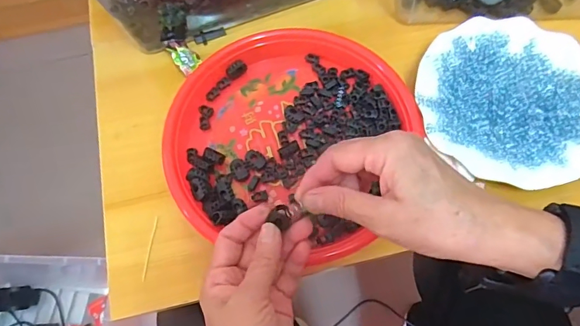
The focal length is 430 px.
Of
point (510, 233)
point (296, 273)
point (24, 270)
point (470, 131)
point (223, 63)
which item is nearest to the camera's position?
point (510, 233)

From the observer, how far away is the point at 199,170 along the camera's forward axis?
41.5 centimetres

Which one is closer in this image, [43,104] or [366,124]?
[366,124]

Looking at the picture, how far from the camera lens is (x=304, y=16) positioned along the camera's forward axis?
0.54 m

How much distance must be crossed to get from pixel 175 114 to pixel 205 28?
0.12 m

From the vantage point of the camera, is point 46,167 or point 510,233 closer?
point 510,233

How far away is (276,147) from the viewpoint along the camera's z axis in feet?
1.41

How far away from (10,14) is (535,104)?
1.21 metres

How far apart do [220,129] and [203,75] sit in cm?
6.1

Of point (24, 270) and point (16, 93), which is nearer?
point (24, 270)

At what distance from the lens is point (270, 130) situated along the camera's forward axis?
1.446ft

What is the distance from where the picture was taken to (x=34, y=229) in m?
1.10

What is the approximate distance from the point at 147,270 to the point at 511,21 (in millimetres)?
443

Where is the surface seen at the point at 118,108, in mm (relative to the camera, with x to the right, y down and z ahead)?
(-186, -59, 470)

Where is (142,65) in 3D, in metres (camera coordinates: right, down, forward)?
(-0.171, -0.114, 0.504)

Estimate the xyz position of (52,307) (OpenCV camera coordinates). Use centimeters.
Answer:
(-37.0, 22.5, 67.7)

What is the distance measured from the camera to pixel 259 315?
27.8 centimetres

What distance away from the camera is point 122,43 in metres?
0.51

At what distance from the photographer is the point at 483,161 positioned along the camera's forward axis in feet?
1.33

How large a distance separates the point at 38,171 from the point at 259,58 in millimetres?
951

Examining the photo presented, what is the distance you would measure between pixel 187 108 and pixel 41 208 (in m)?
0.89

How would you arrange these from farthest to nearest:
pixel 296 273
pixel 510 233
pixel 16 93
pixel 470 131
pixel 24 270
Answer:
1. pixel 16 93
2. pixel 24 270
3. pixel 470 131
4. pixel 296 273
5. pixel 510 233

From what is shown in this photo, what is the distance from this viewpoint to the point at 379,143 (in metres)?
0.27
